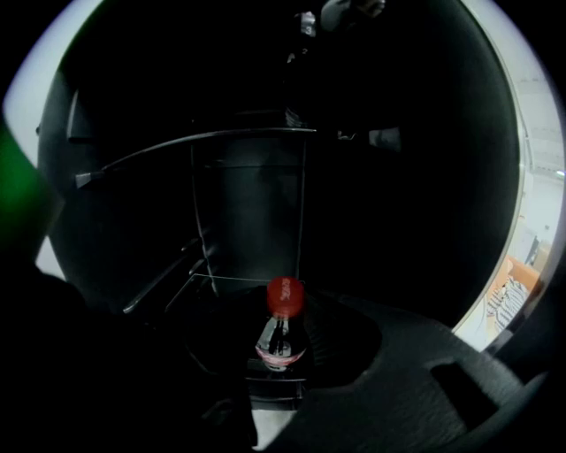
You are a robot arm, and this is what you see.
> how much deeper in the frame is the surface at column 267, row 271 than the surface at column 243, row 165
About 7.5 cm.
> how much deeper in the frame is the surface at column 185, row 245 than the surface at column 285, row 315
About 19.3 cm.
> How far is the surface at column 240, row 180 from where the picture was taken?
About 29.0 cm.
